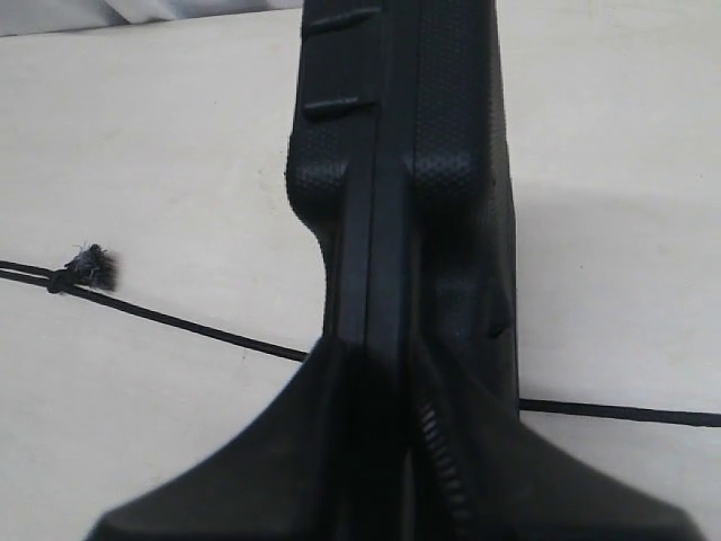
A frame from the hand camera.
the case at (x=404, y=169) depth:
11 cm.
the spot at (x=637, y=43) depth value:
33 cm.
range to the spot at (x=71, y=371):
41 cm.
the spot at (x=379, y=476) range from camera:
10 cm.
the spot at (x=219, y=321) z-depth:
38 cm.
the spot at (x=514, y=61) range from camera:
36 cm.
farther from lens, the spot at (x=702, y=201) or the spot at (x=156, y=213):
The spot at (x=156, y=213).
